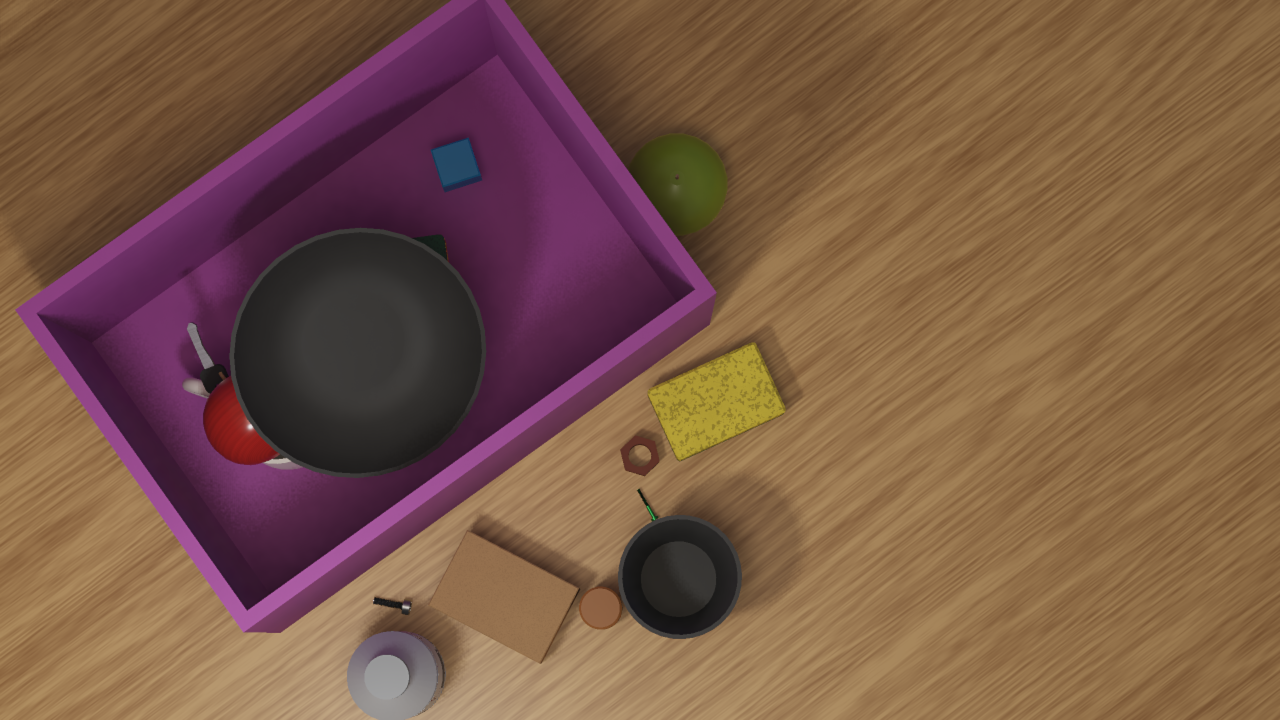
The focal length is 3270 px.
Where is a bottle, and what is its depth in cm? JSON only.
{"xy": [396, 675], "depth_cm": 219.7}
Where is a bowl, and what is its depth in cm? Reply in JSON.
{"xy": [357, 352], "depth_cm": 223.7}
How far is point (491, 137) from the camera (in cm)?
237.6
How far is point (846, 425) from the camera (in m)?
2.36
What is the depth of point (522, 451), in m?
2.29
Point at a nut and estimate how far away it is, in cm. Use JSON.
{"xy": [634, 443], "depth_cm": 234.7}
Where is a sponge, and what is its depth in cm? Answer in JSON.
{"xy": [716, 401], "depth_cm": 233.5}
